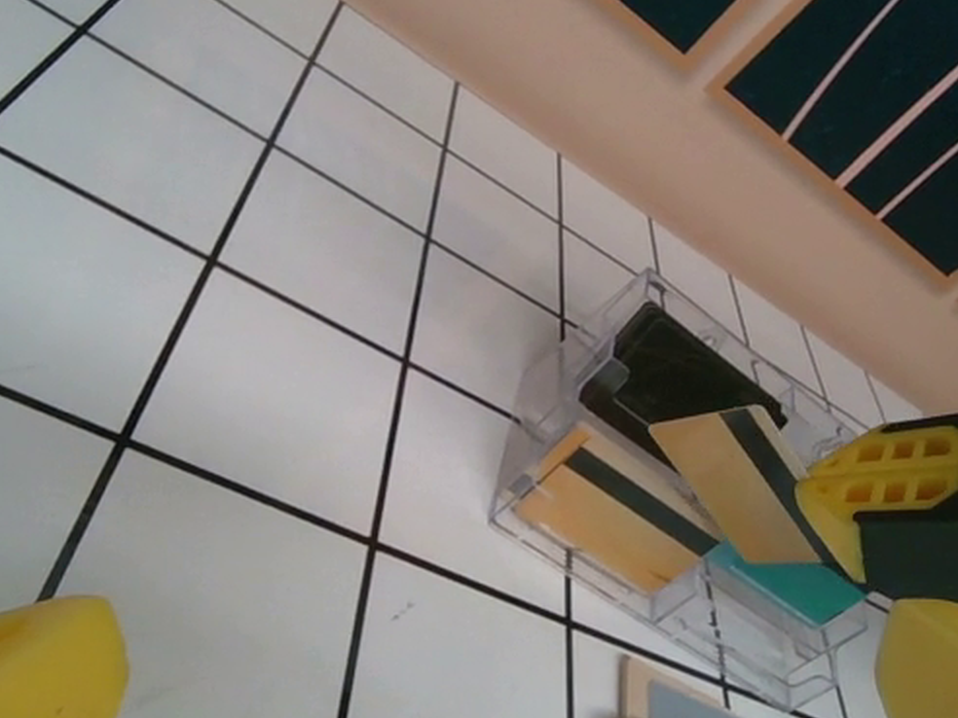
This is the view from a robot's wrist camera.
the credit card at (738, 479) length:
2.8 inches
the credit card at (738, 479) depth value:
12.2 inches
